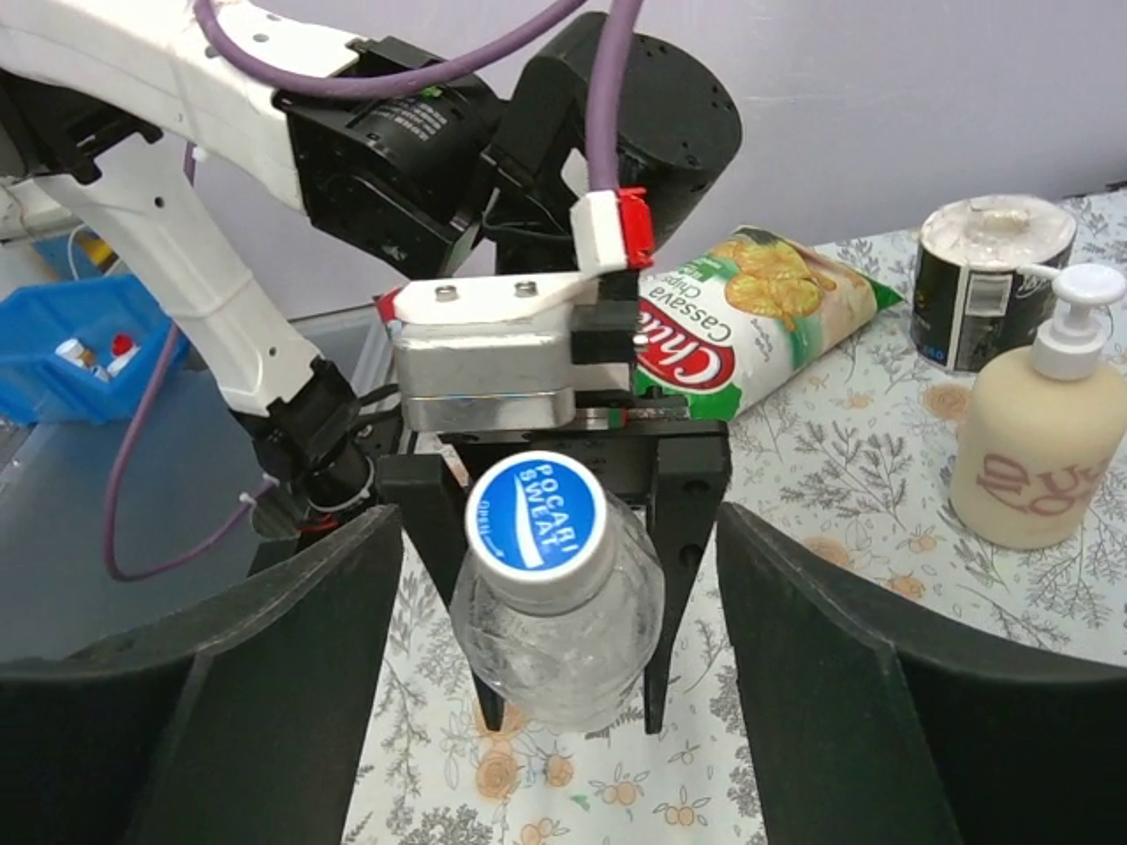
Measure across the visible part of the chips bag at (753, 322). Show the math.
Real size ≈ 12.8 cm
Edge pixels: (706, 256), (791, 376)
Size in pixels = √((791 − 706)² + (376 − 256)²) = 147 px
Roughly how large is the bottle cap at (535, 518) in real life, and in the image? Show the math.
Real size ≈ 3.3 cm
Edge pixels: (528, 453), (547, 612)
Size in pixels = √((547 − 528)² + (612 − 453)²) = 160 px
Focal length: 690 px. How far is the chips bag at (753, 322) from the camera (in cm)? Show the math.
Distance from the camera = focal length × real size ÷ size in pixels = 690 × 12.8 ÷ 147 = 60.1 cm
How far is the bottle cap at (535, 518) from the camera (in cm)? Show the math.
Distance from the camera = focal length × real size ÷ size in pixels = 690 × 3.3 ÷ 160 = 14.2 cm
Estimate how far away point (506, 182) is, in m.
0.236
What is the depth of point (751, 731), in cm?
11.6
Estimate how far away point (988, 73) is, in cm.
64.3
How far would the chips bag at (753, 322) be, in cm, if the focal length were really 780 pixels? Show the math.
Distance from the camera = focal length × real size ÷ size in pixels = 780 × 12.8 ÷ 147 = 67.9 cm
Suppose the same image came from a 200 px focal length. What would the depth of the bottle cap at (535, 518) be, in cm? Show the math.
Distance from the camera = focal length × real size ÷ size in pixels = 200 × 3.3 ÷ 160 = 4.1 cm
